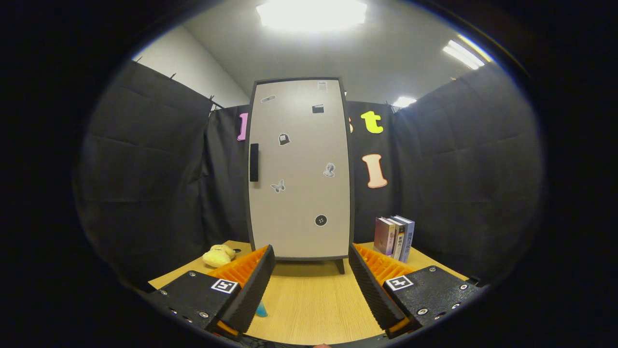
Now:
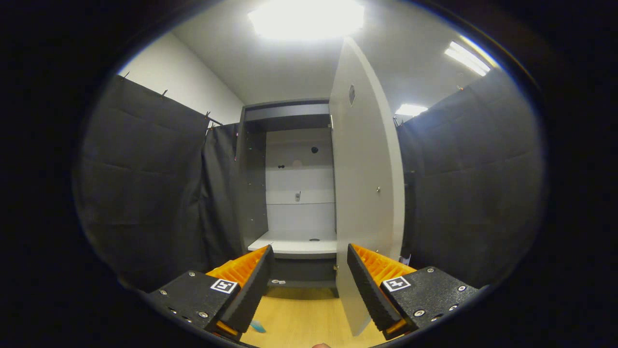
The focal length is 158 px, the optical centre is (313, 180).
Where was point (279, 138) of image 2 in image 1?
hidden
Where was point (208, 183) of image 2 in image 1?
[209, 159]
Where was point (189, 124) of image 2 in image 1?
[194, 105]
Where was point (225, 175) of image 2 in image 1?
[224, 151]
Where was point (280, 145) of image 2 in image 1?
hidden
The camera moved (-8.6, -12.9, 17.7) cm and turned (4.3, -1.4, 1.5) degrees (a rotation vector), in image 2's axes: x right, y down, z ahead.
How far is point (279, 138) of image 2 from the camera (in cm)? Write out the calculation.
Same point in image 1: hidden, so can't triangulate
Depth by eye: about 83.8 cm
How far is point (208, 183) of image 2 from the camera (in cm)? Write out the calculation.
Same point in image 1: (209, 159)
Lens distortion: too large to triangulate
Depth by eye: about 99.9 cm
